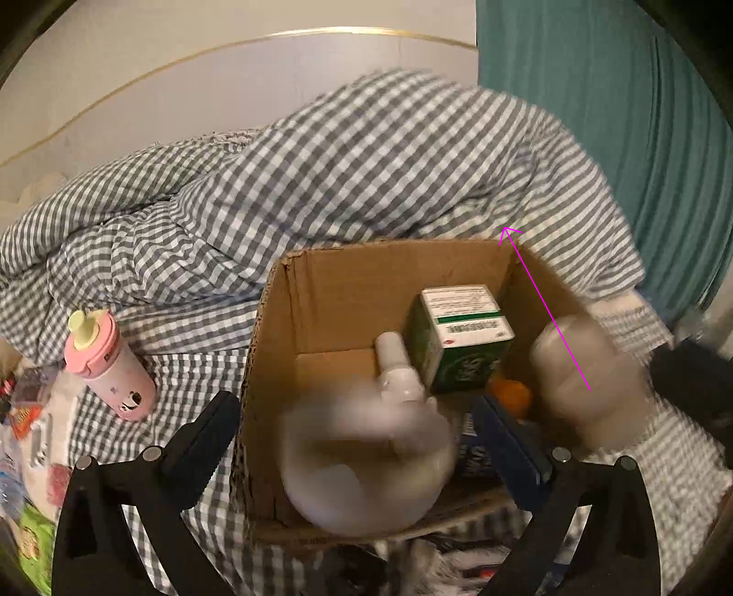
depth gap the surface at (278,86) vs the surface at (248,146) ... 53.1 centimeters
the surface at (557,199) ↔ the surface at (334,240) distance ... 32.1 centimeters
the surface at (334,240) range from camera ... 28.6 centimeters
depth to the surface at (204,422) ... 7.8 centimeters
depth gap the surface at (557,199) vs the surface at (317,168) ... 6.2 centimeters
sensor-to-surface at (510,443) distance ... 7.1 centimeters
